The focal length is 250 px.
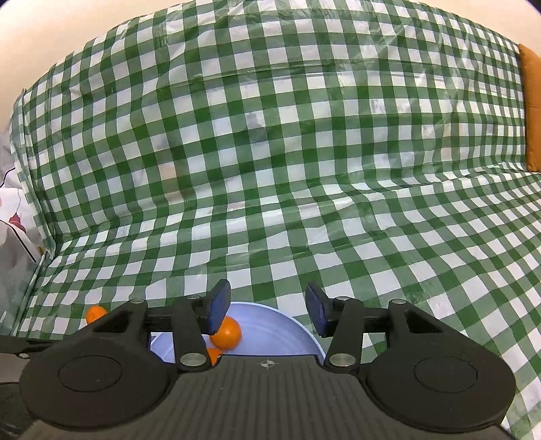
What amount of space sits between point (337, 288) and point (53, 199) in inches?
24.17

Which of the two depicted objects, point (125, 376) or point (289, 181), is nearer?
point (125, 376)

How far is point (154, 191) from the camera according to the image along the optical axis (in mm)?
469

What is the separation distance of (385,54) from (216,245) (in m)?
0.499

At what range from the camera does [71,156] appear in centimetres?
40.1

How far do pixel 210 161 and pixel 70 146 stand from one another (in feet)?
1.054

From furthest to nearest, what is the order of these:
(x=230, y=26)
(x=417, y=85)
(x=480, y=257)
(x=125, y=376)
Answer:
(x=417, y=85), (x=230, y=26), (x=480, y=257), (x=125, y=376)

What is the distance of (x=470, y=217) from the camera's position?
364 mm

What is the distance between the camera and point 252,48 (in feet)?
1.244

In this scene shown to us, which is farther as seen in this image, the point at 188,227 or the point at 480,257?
the point at 188,227

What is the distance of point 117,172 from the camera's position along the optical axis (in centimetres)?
44.1

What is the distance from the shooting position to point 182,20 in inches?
13.34

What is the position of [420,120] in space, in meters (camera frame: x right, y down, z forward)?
(0.326, -0.228, 0.437)

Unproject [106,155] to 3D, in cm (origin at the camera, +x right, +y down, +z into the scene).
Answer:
(-32.7, -14.2, 41.8)

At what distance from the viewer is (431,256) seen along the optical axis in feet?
1.015

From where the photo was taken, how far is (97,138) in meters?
0.396

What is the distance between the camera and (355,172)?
492 millimetres

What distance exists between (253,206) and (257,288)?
18.2 cm

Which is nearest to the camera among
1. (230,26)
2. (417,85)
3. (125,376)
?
(125,376)

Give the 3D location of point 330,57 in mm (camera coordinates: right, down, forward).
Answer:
(117, -321, 390)

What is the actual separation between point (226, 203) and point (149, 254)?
177mm

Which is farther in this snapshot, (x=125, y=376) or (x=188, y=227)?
(x=188, y=227)

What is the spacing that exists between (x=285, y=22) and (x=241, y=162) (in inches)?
11.61
